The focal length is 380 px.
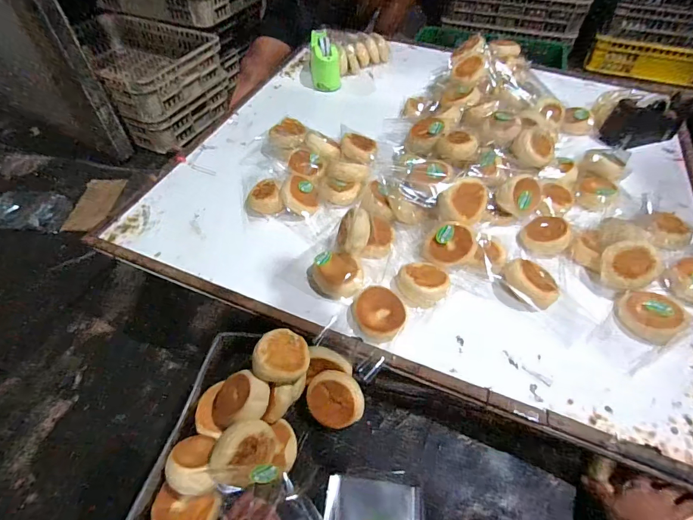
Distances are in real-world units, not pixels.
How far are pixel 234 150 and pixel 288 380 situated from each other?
0.696 meters

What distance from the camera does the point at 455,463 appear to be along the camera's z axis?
62.6 cm

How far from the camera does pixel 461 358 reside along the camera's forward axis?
653 mm

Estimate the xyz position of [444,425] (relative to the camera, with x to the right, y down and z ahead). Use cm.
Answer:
(16.6, 28.3, 66.0)

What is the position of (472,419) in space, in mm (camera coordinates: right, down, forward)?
(215, 274, 665)

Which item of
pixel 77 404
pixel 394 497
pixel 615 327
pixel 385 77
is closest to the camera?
pixel 394 497

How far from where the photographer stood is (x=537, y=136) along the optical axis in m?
0.894

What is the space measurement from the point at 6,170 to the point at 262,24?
1.223 metres

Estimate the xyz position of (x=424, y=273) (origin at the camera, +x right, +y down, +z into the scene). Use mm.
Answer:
(147, 25, 724)

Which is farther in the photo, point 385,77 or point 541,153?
point 385,77

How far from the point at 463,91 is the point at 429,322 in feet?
2.324

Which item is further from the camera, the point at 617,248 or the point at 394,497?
the point at 617,248

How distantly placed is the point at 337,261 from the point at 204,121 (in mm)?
1111

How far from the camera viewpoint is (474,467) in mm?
623

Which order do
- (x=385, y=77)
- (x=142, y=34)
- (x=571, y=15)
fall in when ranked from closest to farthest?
(x=385, y=77)
(x=142, y=34)
(x=571, y=15)

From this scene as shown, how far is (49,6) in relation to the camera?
1017 millimetres

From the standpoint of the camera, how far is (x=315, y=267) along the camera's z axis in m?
0.746

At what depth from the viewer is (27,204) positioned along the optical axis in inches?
46.00

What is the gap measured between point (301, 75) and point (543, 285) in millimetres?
1078

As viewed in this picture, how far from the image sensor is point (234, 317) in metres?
0.721

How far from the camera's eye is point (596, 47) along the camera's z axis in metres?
2.068

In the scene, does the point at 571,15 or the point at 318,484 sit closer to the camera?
the point at 318,484

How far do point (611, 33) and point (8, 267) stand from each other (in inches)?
111.89
